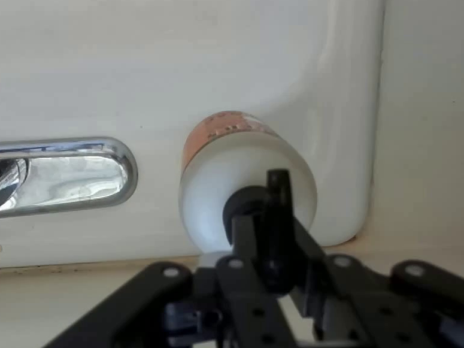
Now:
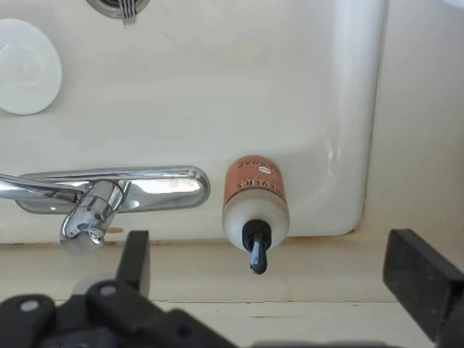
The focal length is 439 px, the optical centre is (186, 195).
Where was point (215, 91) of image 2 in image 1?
[151, 65]
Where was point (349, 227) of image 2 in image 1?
[350, 232]
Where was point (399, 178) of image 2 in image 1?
[422, 151]
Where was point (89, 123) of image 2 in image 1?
out of view
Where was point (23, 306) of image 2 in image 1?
on the gripper
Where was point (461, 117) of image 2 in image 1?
out of view
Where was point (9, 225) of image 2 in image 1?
out of view
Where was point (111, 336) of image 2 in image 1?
on the gripper
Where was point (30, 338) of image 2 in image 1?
on the gripper
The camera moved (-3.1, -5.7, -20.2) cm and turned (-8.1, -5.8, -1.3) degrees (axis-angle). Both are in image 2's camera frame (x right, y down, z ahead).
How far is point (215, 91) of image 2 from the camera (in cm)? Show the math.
Match in image 1: (151, 65)
Lens distortion: small
With the camera's turn undone = (151, 65) rotated by (8.1, 5.8, 1.3) degrees = (199, -6)
Disparity in y = -6 - 91 = -97 px
Pixels from centre = -6 - 195 = -201 px
Depth = (focal length · move down - pixels from centre · move ahead) / disparity = (439 · (-5.7) - (-201) · (-20.2)) / (-97) = (-2502.3 - 4060.2) / (-97) = -6562.5 / (-97) = 67.7 cm
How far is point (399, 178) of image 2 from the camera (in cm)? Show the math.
Match in image 1: (422, 151)
Lens distortion: small
With the camera's turn undone = (422, 151) rotated by (8.1, 5.8, 1.3) degrees = (492, 88)
Disparity in x = 492 - 399 = 93 px
Pixels from centre = 492 - 186 = 306 px
Depth = (focal length · move right - pixels from centre · move ahead) / disparity = (439 · (-3.1) - 306 · (-20.2)) / 93 = (-1360.9 - (-6181.2)) / 93 = 4820.3 / 93 = 51.8 cm
